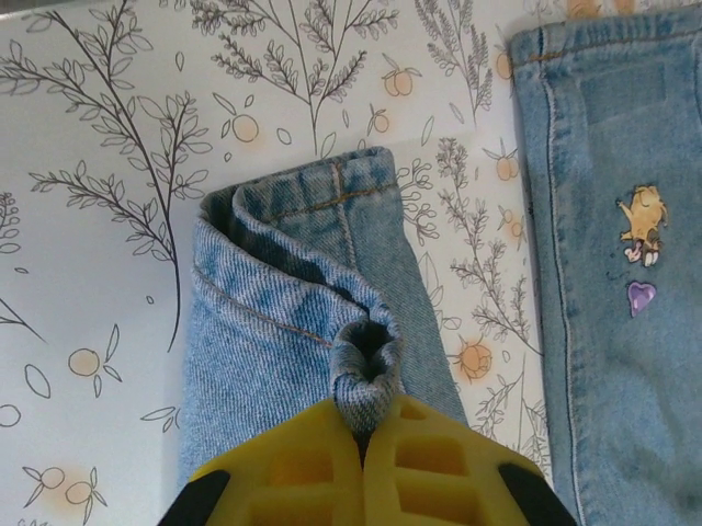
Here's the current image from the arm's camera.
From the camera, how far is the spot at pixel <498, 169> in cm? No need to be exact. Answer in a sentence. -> In camera coordinates, the spot at pixel <498, 169> has a depth of 20 centimeters.
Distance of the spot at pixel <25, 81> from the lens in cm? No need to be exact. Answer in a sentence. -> The estimated depth of the spot at pixel <25, 81> from the camera is 12 centimeters.
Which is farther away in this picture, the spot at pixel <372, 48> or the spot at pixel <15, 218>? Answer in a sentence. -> In terms of distance to the camera, between the spot at pixel <372, 48> and the spot at pixel <15, 218> the larger belongs to the spot at pixel <372, 48>.
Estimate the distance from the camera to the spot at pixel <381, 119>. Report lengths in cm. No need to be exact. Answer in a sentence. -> The spot at pixel <381, 119> sits 17 centimeters from the camera.
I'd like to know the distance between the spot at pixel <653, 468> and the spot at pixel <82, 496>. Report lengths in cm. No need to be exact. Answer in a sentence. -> As the crow flies, the spot at pixel <653, 468> to the spot at pixel <82, 496> is 33 centimeters.
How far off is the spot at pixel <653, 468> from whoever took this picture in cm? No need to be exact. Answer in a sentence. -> The spot at pixel <653, 468> lies at roughly 29 centimeters from the camera.
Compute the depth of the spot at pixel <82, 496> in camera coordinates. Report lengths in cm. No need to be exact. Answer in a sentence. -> In camera coordinates, the spot at pixel <82, 496> has a depth of 13 centimeters.
